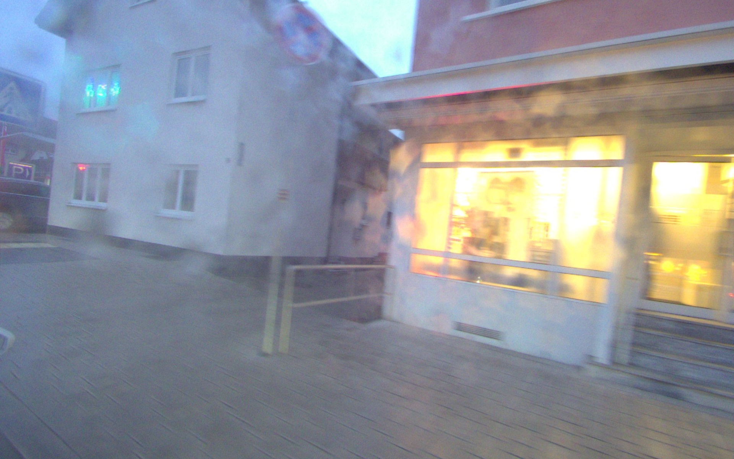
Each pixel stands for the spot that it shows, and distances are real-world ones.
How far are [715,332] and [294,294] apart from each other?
22.5 feet

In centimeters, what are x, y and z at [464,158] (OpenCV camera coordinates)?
(145, -118, 570)

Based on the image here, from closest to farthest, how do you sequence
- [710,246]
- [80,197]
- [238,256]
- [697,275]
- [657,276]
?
[710,246] < [697,275] < [657,276] < [238,256] < [80,197]

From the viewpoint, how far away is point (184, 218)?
9117mm

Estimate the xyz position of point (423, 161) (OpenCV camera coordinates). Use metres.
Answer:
(0.89, -1.23, 6.11)

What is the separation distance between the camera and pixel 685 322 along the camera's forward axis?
4696 mm

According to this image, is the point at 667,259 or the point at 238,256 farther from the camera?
the point at 238,256

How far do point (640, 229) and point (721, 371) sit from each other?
1994 millimetres

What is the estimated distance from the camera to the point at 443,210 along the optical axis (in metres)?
5.95

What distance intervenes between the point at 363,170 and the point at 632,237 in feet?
29.8

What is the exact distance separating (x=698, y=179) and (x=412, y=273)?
543 centimetres

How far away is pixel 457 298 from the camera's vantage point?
565 centimetres

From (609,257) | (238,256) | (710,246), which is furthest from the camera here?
(238,256)

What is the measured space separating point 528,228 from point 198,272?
690cm

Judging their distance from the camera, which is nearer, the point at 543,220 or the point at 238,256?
the point at 543,220

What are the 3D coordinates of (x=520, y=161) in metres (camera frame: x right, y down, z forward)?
(2.12, -1.06, 5.28)

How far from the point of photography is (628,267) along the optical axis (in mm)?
5213

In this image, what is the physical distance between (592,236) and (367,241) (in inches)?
393

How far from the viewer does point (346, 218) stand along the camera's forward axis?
44.1ft

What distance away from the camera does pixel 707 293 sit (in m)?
5.80

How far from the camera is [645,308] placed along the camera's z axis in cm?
531

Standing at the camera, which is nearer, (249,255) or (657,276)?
(657,276)

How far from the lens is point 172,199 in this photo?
32.8ft
